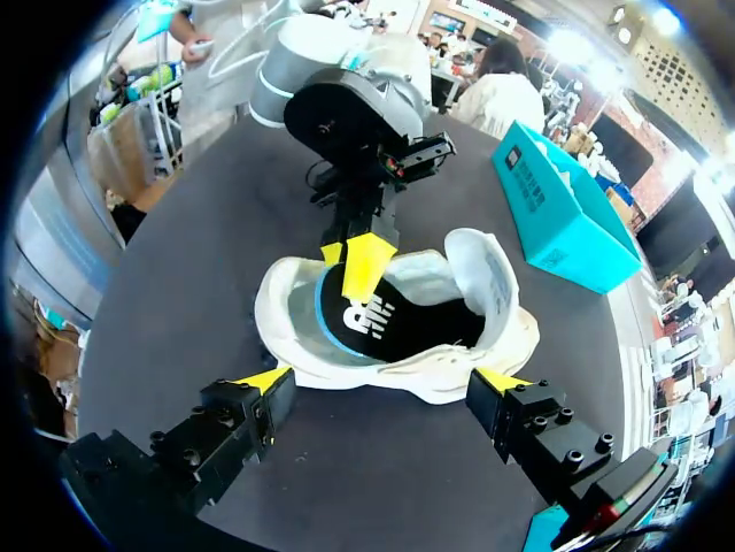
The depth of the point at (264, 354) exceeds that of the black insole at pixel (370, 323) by 5.1 cm.
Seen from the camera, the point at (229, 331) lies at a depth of 20.9 cm.
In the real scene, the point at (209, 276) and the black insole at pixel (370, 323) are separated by 21.0 cm, point to point.
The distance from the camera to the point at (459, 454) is 20.0 cm.
